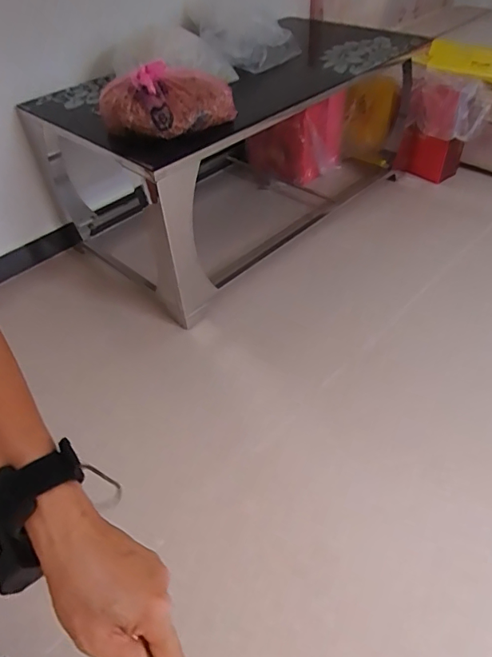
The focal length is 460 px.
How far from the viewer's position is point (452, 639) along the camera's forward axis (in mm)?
826

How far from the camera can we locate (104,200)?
165.2 cm

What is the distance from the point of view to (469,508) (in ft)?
3.316

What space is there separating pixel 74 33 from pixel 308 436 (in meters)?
1.460

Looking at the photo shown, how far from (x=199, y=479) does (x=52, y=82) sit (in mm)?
1349

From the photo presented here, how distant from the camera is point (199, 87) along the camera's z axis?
1.107 metres

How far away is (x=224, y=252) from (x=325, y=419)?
2.980ft

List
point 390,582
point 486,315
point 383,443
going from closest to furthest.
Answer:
point 390,582, point 383,443, point 486,315

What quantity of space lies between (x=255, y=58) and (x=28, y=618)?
4.985 ft

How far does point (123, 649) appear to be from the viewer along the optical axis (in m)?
0.279

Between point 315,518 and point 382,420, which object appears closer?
point 315,518

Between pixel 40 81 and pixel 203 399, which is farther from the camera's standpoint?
pixel 40 81

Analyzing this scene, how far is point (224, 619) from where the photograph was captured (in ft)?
2.812

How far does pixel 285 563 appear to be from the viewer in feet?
3.083

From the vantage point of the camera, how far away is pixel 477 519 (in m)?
0.991

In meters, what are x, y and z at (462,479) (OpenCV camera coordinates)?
(0.504, 0.350, 1.060)

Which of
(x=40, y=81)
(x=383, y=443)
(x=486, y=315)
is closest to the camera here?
(x=383, y=443)

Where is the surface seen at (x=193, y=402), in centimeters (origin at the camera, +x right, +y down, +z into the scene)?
(-14.4, 20.4, 126.0)

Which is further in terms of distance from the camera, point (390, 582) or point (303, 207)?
point (303, 207)

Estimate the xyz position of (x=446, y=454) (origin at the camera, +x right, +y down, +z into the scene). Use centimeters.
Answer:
(48.8, 30.5, 110.7)

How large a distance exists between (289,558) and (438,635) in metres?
0.296

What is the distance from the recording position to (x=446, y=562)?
36.38 inches

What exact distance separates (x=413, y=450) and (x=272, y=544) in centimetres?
41.0
